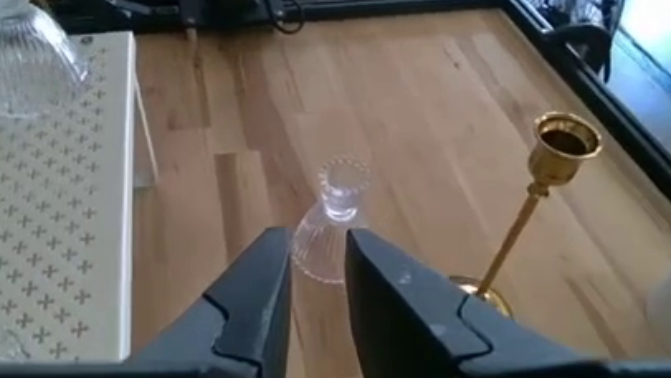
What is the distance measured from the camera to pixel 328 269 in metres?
0.44

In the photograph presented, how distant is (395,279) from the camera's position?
0.268 ft

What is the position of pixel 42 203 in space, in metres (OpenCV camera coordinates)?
(-0.154, 0.008, 0.265)

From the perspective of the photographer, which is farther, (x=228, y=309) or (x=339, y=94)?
(x=339, y=94)

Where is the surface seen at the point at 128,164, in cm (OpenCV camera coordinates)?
(-11.7, -1.4, 29.1)

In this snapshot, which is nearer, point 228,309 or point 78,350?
point 228,309

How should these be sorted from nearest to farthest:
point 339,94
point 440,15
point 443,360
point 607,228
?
1. point 443,360
2. point 607,228
3. point 339,94
4. point 440,15

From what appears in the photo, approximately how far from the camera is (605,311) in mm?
447

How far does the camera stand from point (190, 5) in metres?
0.64

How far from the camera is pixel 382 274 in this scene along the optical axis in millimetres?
84

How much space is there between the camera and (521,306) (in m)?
0.44

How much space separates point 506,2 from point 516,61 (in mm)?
125

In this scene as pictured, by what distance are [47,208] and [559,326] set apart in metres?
0.37

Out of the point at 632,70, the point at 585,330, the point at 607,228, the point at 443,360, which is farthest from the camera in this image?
the point at 632,70

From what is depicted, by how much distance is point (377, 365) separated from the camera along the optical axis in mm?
88

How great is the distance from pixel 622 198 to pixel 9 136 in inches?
20.29

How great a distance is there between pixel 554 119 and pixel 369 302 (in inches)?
9.28

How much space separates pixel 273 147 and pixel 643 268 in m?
0.34

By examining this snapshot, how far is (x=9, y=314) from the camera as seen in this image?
0.733 feet

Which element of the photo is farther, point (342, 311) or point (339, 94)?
point (339, 94)

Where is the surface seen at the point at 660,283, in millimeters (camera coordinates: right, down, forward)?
(249, 72, 445)

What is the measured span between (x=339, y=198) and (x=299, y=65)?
28.0 cm

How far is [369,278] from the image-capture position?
89 mm
